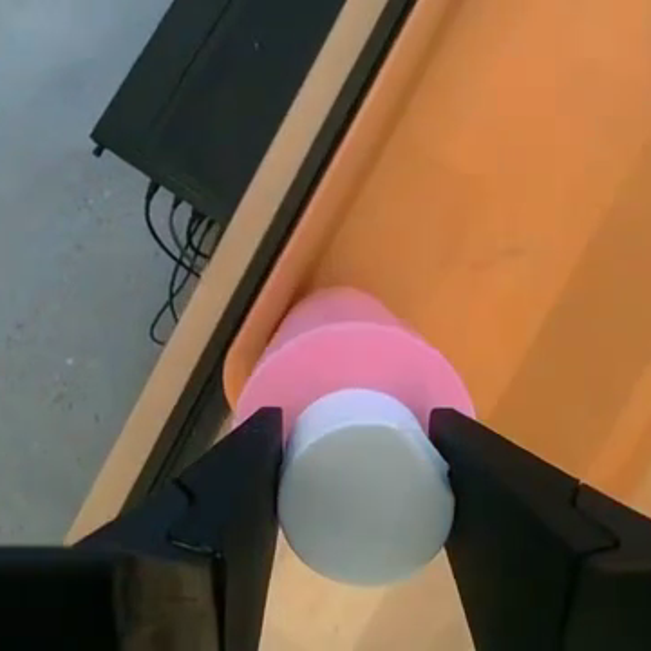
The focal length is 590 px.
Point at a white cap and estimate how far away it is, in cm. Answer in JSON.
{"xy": [364, 490], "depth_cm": 8.7}
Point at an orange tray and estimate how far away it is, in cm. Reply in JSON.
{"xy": [590, 201], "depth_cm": 24.0}
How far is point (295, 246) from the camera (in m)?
0.221
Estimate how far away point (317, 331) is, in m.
0.113
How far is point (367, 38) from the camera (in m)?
0.229
